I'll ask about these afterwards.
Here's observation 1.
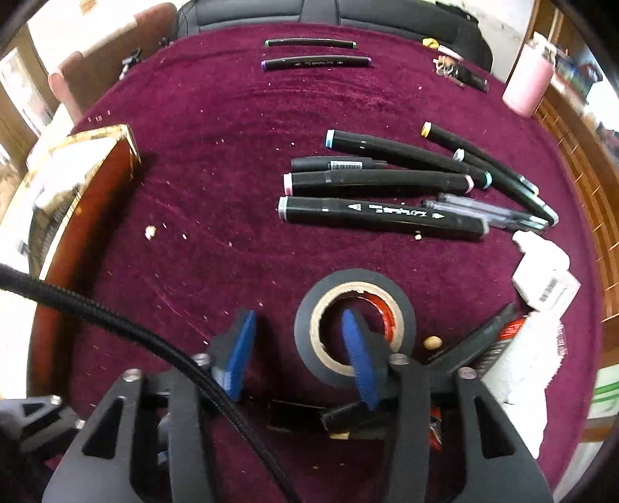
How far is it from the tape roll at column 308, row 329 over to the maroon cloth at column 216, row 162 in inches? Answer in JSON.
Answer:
{"answer_in": 4.8}
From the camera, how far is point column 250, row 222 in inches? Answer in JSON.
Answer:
{"answer_in": 5.1}
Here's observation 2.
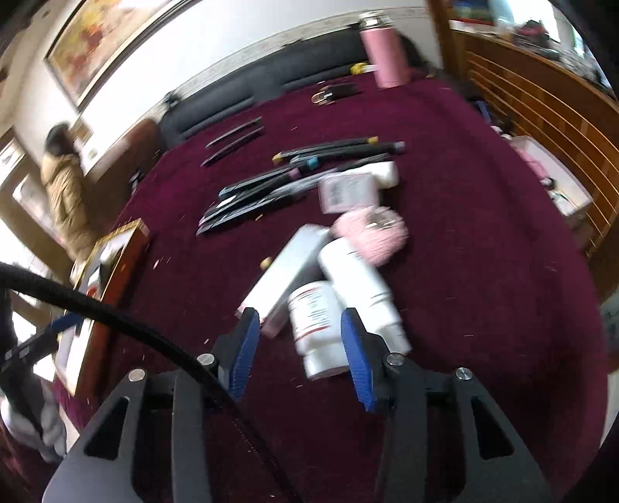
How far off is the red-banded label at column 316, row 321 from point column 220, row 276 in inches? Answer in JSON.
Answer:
{"answer_in": 5.5}
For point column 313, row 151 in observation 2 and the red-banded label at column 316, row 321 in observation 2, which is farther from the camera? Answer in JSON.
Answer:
{"answer": "point column 313, row 151 in observation 2"}
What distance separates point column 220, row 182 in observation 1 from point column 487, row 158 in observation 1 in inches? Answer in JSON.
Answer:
{"answer_in": 8.5}
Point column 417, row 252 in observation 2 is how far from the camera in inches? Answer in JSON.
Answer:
{"answer_in": 7.1}
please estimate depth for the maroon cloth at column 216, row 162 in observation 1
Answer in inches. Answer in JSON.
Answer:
{"answer_in": 5.9}
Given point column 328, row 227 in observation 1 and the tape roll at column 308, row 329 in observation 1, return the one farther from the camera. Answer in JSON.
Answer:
{"answer": "point column 328, row 227 in observation 1"}
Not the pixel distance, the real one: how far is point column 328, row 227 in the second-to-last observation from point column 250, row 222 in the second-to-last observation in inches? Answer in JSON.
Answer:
{"answer_in": 1.7}
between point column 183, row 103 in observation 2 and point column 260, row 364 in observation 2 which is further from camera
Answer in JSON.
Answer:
{"answer": "point column 183, row 103 in observation 2"}
